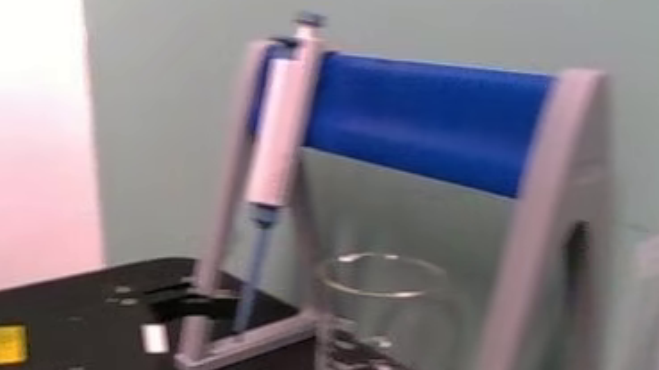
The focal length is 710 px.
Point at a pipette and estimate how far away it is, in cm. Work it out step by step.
Position in the image: (291, 74)
Edge pixels: (251, 168), (293, 177)
Span in the image = sqrt((293 - 251)**2 + (177 - 168)**2) = 43 px
Real span ~ 3.1 cm
Distance from the camera = focal length * real span / span in the image = 710 * 3.1 / 43 = 51.2 cm
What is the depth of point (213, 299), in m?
0.42
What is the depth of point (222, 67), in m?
0.76
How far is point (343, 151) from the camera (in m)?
0.49
